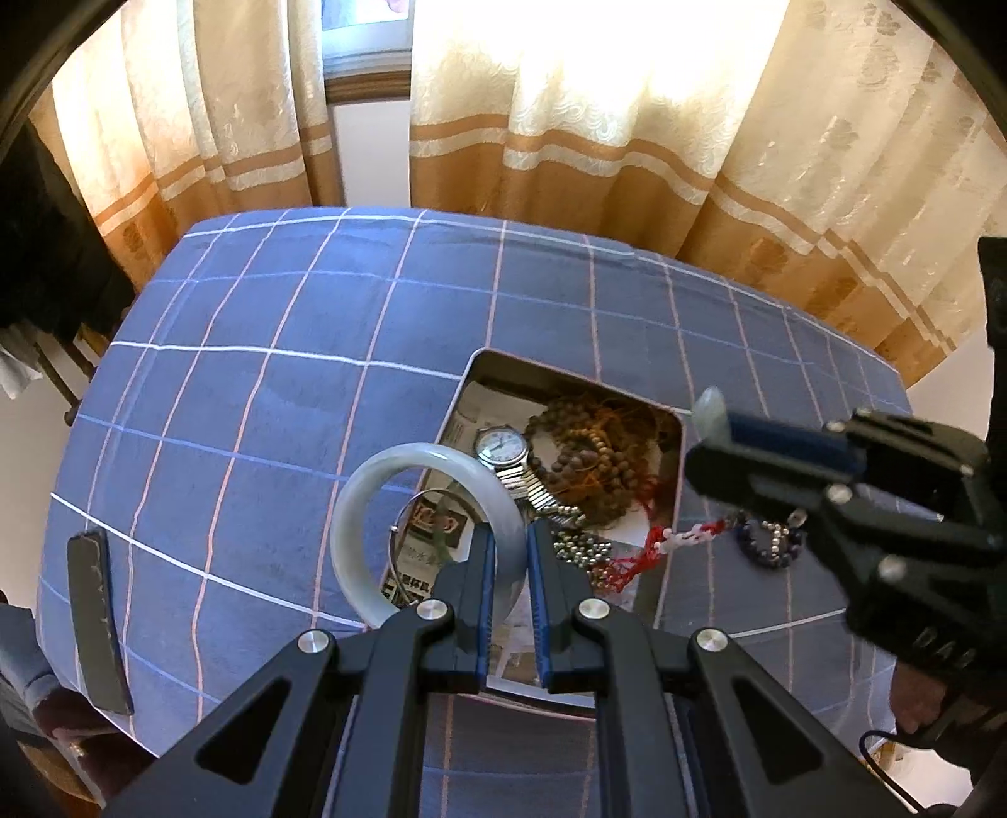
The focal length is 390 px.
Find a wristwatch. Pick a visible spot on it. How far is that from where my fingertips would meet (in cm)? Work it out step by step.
Where the fingertips would meet: pixel (507, 533), depth ~ 13.1 cm
Wristwatch: pixel (501, 447), depth ~ 24.9 cm
Ahead = object depth - fingertip depth = 24.9 - 13.1 = 11.8 cm
Right of the fingertips ~ -0.3 cm
Down from the fingertips ~ -2.6 cm
Total distance = sqrt(ahead**2 + right**2 + down**2) = sqrt(11.8**2 + (-0.3)**2 + (-2.6)**2) = 12.1 cm
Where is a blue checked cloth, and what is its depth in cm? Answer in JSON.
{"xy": [288, 345], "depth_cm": 27.6}
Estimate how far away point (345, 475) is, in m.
0.24
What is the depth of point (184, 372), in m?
0.25
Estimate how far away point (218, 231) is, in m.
0.34
